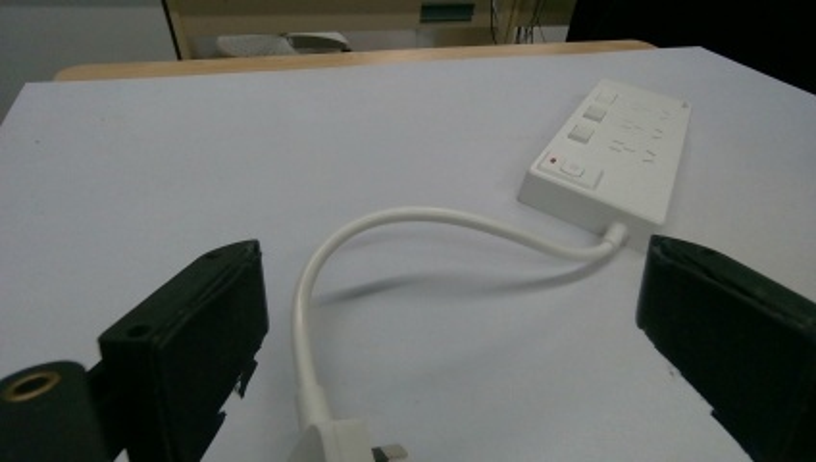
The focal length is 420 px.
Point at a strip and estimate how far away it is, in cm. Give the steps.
Pixel: (612, 149)
Edge pixels: (551, 140), (674, 178)
Span in the image = sqrt((674 - 551)^2 + (178 - 140)^2) = 129 px
Physical span ≈ 8.5 cm
Distance = focal length * physical span / span in the image = 420 * 8.5 / 129 = 27.7 cm
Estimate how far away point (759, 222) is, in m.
0.291
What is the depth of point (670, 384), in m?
0.189
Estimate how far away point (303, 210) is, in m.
0.257
